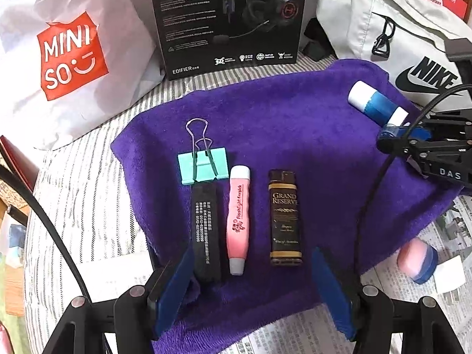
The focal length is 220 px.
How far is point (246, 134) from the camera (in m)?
0.21
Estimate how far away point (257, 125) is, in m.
0.22
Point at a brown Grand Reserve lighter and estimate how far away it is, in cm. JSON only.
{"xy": [284, 218], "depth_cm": 15.9}
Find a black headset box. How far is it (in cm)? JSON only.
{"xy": [229, 6], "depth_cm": 20.6}
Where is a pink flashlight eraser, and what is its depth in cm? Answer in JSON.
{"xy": [238, 218], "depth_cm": 15.7}
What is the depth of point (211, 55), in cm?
26.6
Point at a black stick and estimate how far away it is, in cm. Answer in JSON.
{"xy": [206, 231], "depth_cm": 15.2}
